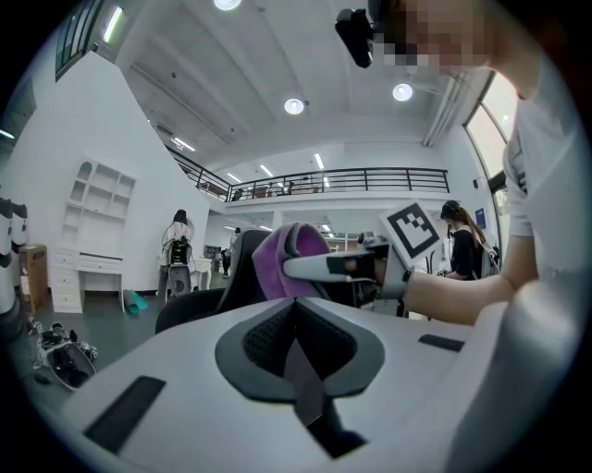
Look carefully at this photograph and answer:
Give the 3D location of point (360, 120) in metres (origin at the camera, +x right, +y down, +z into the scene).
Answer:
(2.303, -3.866, 3.813)

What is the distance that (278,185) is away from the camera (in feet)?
16.447

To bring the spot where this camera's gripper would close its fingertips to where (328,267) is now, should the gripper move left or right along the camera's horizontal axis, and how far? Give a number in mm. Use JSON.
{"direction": "right", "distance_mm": 30}

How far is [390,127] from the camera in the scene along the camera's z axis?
11.514 feet

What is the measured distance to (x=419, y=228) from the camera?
0.116 metres

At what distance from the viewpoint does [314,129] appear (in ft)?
14.554

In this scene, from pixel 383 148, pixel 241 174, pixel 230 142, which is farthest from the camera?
pixel 241 174

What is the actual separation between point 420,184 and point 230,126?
719.2 centimetres

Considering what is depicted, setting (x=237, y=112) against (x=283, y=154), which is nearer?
(x=237, y=112)

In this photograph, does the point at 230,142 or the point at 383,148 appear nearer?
the point at 383,148

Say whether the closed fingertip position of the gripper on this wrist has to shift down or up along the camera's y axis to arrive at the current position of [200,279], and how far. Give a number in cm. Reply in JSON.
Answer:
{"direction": "down", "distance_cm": 95.9}

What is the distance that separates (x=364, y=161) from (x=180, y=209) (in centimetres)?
543.6

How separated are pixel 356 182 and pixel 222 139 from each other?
6.061 meters

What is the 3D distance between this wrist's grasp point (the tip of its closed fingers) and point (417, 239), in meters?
0.125

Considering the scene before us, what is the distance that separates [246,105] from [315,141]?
115.64 inches

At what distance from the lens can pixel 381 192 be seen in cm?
309.4

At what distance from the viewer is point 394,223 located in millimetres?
125

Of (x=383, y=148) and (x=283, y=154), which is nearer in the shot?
(x=383, y=148)

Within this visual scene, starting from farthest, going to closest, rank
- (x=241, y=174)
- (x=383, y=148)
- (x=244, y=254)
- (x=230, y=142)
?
(x=241, y=174)
(x=230, y=142)
(x=383, y=148)
(x=244, y=254)

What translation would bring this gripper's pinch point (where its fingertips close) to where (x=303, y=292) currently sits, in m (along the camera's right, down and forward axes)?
(0.003, 0.016, 0.039)

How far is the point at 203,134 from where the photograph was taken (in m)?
4.848

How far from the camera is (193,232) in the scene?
8.155 feet

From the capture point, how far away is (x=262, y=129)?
4995mm

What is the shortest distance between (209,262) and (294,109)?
4275 mm

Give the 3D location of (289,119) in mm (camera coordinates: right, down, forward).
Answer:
(-194, -4338, 4540)

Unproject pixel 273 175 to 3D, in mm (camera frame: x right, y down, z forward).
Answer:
(-1176, -3145, 7539)

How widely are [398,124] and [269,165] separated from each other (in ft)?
19.206
